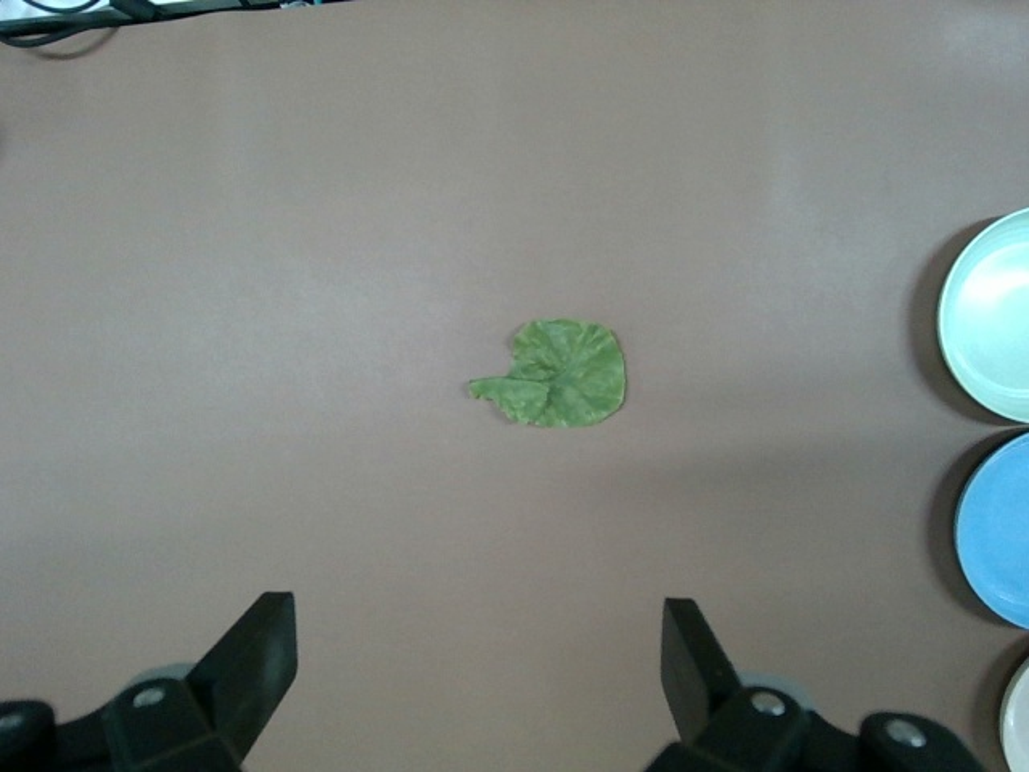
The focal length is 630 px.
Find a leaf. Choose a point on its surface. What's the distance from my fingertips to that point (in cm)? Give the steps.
Where the fingertips would meet: at (480, 628), depth ~ 16.4 cm
Leaf: at (566, 378), depth ~ 59.2 cm
Forward = object depth - fingertip depth = 59.2 - 16.4 = 42.8 cm
Right of the fingertips ~ 5.5 cm
Down from the fingertips ~ -7.6 cm
Straight-line distance = sqrt(forward**2 + right**2 + down**2) = sqrt(42.8**2 + 5.5**2 + (-7.6)**2) = 43.8 cm
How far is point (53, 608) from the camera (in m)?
0.623
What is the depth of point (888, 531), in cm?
60.1
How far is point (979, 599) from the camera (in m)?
0.602
